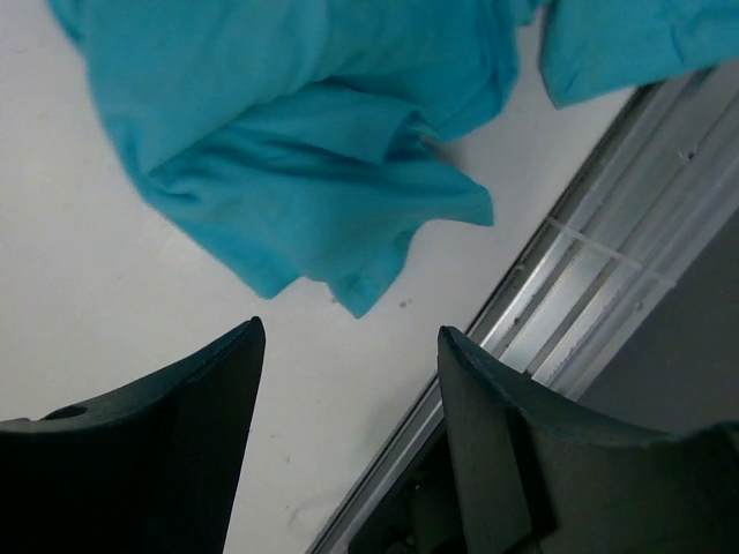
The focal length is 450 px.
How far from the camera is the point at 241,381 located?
12.5 centimetres

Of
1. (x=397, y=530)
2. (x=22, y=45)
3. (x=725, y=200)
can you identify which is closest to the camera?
(x=22, y=45)

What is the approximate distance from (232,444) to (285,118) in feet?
0.480

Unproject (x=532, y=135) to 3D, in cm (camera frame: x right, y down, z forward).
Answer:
(9.2, -8.0, 25.0)

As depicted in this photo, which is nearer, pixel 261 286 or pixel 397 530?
pixel 261 286

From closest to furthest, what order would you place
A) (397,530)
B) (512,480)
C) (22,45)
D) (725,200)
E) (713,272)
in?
1. (512,480)
2. (22,45)
3. (725,200)
4. (713,272)
5. (397,530)

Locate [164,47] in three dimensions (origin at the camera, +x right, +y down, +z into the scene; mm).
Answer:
(-92, -106, 203)

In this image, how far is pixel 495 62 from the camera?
22.2cm

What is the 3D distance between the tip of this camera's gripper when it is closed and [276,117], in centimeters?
11.4

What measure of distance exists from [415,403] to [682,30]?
26.4cm

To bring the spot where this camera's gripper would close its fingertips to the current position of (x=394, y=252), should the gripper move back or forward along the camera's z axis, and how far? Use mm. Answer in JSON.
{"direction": "forward", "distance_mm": 103}

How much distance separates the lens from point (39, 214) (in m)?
0.244

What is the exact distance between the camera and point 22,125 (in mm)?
227

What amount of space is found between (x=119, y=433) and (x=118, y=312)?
235 millimetres

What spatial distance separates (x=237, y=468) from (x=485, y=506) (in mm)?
69

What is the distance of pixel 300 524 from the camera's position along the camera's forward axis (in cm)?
35.4

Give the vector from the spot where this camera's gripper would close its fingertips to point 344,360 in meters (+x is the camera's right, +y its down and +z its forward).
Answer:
(-0.009, 0.035, 0.147)

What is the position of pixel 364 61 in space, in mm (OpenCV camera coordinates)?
(-2, -100, 206)

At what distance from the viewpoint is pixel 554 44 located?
0.229 meters

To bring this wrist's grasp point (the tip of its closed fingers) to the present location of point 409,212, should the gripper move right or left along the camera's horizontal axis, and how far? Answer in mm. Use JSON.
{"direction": "right", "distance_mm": 27}

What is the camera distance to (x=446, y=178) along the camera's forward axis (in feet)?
0.724

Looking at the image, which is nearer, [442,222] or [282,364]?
[442,222]

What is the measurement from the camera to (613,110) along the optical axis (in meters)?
0.247

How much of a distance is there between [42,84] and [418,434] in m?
0.301

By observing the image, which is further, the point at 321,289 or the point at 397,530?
the point at 397,530

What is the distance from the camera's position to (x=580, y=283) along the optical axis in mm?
286

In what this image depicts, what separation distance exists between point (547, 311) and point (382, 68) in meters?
0.181
